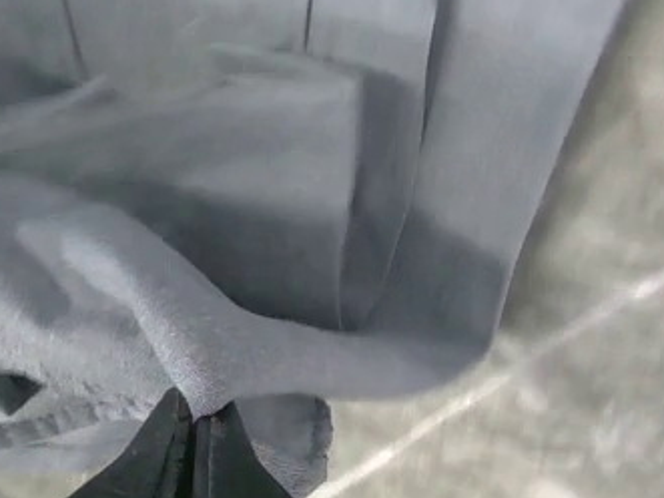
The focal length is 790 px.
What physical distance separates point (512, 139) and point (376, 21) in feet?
0.170

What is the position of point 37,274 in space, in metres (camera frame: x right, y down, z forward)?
(-0.065, 0.005, 0.168)

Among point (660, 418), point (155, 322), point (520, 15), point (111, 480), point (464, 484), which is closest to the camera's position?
point (111, 480)

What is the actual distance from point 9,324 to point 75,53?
14.4 cm

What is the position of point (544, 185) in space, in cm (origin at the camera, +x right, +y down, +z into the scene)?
(6.0, -1.8, 23.8)

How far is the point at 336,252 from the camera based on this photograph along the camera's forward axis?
0.783 feet

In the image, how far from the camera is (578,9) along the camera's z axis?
22.1 cm

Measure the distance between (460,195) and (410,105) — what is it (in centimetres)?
3.1

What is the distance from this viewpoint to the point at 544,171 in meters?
0.236

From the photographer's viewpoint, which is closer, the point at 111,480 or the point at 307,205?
the point at 111,480

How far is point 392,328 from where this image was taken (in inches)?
9.78

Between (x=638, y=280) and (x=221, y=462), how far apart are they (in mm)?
181

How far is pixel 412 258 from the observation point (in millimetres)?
251

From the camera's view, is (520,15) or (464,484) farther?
(464,484)

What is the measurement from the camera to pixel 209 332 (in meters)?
0.151

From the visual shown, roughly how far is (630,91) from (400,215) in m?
0.071

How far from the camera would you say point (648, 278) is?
0.806ft

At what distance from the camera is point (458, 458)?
0.955 feet

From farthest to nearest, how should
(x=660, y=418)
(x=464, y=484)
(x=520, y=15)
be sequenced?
1. (x=464, y=484)
2. (x=660, y=418)
3. (x=520, y=15)

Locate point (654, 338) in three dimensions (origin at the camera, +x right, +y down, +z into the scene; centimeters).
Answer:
(9.7, 2.8, 25.2)

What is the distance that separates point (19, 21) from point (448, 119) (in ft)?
0.522

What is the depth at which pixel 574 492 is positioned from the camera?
0.280m
